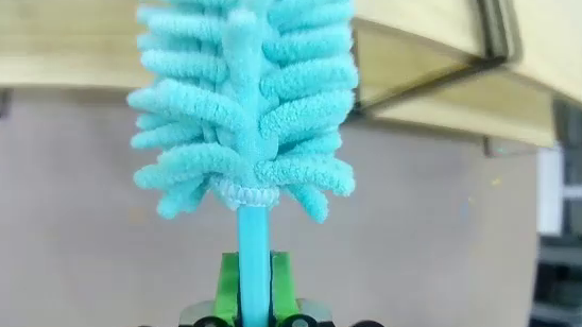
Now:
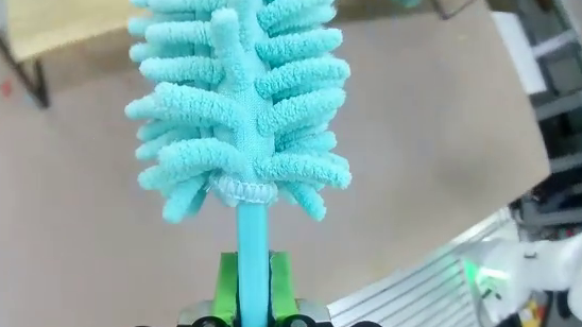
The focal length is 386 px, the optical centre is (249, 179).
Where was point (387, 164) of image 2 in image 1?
[350, 306]
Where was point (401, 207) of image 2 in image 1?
out of view
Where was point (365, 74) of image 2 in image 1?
[371, 200]
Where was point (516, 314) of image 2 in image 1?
out of view
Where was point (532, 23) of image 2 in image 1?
[572, 154]
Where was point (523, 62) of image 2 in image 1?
[548, 199]
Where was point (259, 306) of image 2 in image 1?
moved
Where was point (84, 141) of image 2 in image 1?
[27, 172]
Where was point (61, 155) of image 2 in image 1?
out of view
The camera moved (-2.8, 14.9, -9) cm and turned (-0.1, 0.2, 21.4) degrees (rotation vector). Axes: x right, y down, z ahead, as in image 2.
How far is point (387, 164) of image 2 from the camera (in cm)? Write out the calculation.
Match in image 1: (350, 306)
Lens distortion: too large to triangulate
Estimated depth ≈ 64.0 cm
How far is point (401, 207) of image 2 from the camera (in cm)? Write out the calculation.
Match in image 1: out of view, so can't triangulate
Estimated depth ≈ 63.7 cm
